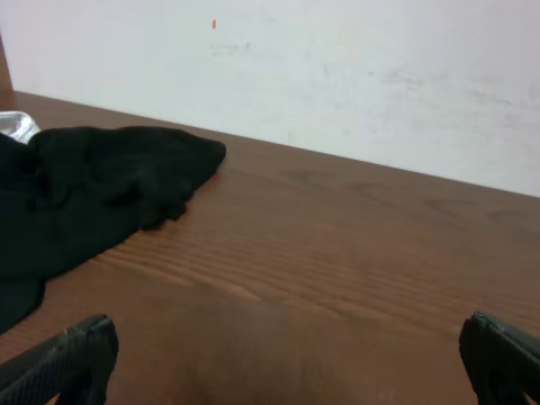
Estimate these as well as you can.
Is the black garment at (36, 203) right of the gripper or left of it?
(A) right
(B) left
B
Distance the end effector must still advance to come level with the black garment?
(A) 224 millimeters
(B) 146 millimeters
A
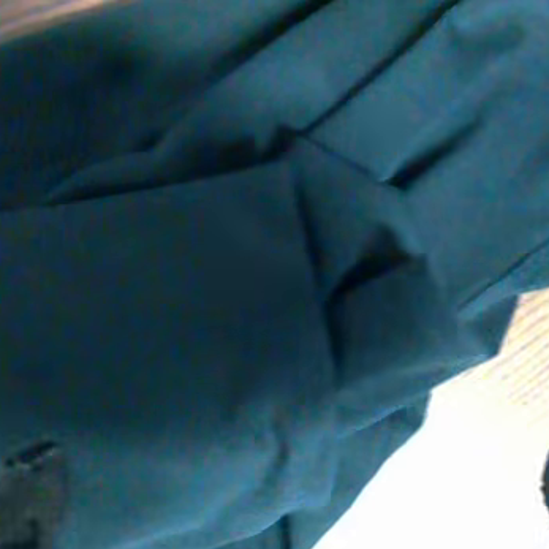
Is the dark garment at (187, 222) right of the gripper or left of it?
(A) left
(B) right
A
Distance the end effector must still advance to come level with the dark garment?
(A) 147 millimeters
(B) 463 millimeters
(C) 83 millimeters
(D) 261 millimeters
C
